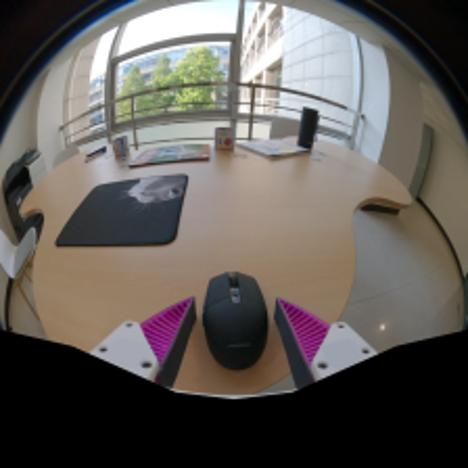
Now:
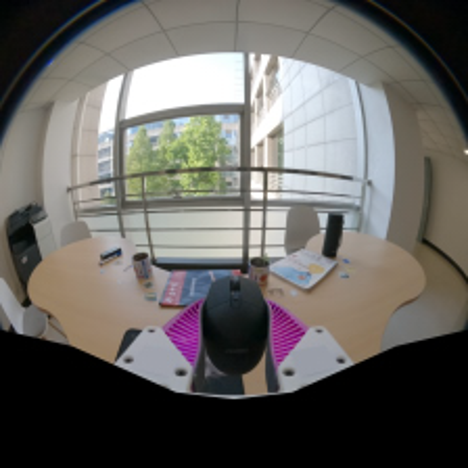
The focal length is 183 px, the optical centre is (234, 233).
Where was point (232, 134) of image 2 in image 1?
[223, 57]
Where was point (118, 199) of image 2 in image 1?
[107, 122]
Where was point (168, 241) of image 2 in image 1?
hidden
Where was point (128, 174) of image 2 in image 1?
[118, 98]
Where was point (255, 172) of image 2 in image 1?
[243, 88]
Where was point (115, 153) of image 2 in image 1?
[107, 87]
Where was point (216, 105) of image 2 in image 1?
[207, 34]
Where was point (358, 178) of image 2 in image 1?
[351, 109]
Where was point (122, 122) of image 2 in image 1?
[114, 58]
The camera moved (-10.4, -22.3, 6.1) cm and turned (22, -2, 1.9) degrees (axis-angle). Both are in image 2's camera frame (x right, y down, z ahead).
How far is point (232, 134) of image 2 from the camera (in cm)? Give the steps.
Same point in image 1: (223, 57)
Lens distortion: too large to triangulate
Depth ≈ 172.9 cm
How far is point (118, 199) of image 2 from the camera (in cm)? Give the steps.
Same point in image 1: (107, 122)
Lens distortion: too large to triangulate
Depth ≈ 184.8 cm
